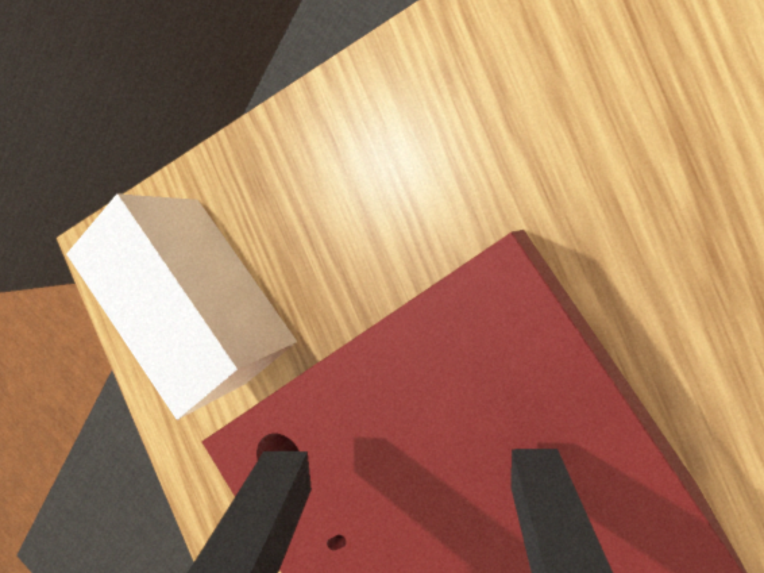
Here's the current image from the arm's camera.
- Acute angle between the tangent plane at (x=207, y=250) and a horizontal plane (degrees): 90
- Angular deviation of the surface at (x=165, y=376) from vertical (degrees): 90
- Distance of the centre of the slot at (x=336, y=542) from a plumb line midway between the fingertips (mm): 62
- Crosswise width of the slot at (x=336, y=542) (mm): 5
